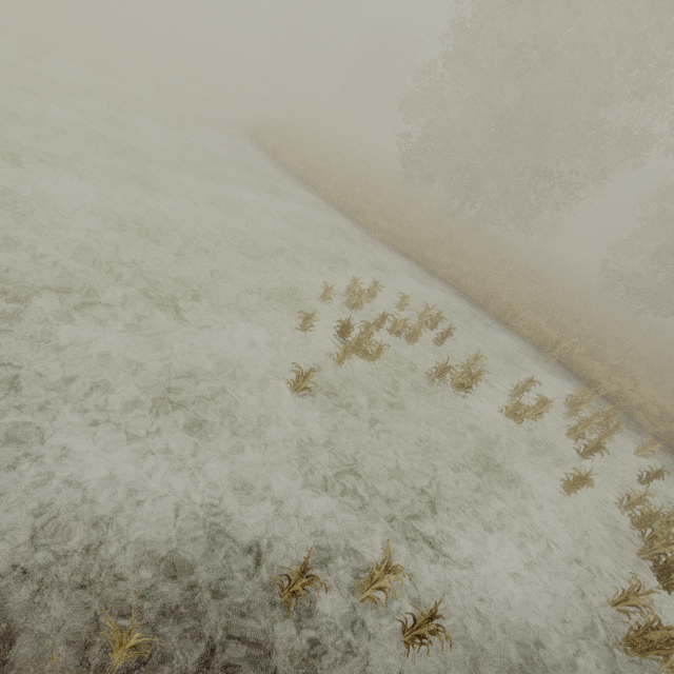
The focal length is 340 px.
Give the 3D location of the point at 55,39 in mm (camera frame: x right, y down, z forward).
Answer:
(-14263, -15063, 17062)

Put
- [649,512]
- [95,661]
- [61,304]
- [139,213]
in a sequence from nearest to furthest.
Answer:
[95,661]
[61,304]
[649,512]
[139,213]

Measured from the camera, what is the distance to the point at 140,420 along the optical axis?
13.4 feet

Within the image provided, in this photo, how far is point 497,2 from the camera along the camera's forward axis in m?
15.1

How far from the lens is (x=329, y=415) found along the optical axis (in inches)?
218

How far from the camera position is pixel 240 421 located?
4.68 meters

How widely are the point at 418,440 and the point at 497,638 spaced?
272cm

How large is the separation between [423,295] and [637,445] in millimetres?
7397

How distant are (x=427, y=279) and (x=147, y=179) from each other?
952cm

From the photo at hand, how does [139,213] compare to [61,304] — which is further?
[139,213]

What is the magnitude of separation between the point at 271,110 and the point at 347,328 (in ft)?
105

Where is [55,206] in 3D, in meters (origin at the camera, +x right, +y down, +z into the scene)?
(-5.61, -2.59, 6.71)

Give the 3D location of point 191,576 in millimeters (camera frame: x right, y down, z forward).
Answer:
(-1342, 2204, 3100)

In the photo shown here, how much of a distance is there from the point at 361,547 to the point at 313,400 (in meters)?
2.29

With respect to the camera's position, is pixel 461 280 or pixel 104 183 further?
pixel 461 280

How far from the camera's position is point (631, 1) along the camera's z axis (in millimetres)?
15586

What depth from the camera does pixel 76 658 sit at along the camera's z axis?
244 centimetres

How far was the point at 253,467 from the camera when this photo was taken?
4246mm

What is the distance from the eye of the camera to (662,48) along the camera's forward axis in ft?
46.3

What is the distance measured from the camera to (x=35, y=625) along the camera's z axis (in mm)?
2479

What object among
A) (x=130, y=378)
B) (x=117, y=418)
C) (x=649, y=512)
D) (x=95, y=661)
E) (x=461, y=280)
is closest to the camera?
(x=95, y=661)

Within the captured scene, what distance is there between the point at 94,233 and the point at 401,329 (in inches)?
264
